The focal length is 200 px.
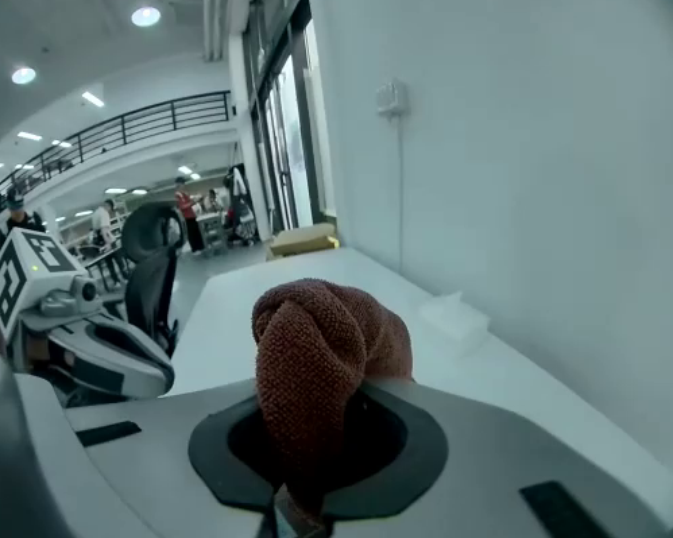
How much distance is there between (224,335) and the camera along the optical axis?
1.269 ft

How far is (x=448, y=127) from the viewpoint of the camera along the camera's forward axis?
372 mm

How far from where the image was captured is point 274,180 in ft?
9.794

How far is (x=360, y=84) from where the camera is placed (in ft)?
1.751

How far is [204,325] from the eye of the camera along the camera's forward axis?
0.416m

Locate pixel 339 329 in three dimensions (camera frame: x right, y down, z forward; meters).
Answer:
(0.001, 0.022, 0.071)

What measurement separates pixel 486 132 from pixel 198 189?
5175mm

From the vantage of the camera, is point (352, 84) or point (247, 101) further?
point (247, 101)

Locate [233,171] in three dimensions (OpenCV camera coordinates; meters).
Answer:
(-1.971, -1.903, 3.452)

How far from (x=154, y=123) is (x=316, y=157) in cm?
473.2

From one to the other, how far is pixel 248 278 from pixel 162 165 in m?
5.337

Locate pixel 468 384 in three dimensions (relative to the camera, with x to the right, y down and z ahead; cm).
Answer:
(19.5, 16.8, 24.8)

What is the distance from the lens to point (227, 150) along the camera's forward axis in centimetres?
402.6

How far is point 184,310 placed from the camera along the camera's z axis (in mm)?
1833

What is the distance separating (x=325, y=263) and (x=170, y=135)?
17.631 feet

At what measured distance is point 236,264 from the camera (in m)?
2.954

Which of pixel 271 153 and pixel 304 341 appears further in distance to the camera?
pixel 271 153

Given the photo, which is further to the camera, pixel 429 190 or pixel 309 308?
pixel 429 190

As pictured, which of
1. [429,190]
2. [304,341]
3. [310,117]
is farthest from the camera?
[310,117]

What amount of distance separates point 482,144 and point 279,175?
8.900 feet

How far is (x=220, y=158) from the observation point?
13.295ft

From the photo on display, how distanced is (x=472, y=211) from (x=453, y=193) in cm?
6.2

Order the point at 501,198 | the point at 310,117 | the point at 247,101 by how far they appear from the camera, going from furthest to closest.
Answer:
the point at 247,101 → the point at 310,117 → the point at 501,198
